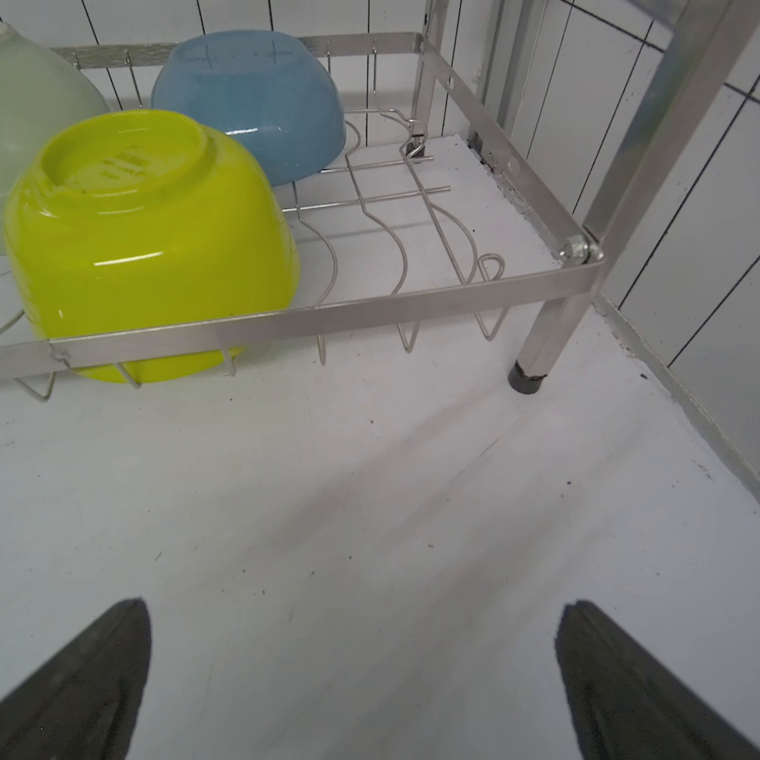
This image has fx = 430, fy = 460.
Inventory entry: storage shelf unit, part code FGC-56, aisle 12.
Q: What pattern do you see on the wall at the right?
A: White tiles with dark lines
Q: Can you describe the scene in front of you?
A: A metal wire dish rack stands on a white surface in a tiled corner, holding upside-down bowls in yellow, blue and pale green. The surface in front of the rack is empty apart from small dark specks and faint marks. Two dark gripper fingers show at the bottom edge of the view.
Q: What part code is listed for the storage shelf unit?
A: The part code listed is FGC-56.
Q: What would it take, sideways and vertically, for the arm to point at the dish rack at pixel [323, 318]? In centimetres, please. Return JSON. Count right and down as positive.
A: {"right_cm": -1.3, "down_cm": -4.2}
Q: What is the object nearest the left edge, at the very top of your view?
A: A pale green bowl
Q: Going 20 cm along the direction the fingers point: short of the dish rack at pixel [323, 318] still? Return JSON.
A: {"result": false}
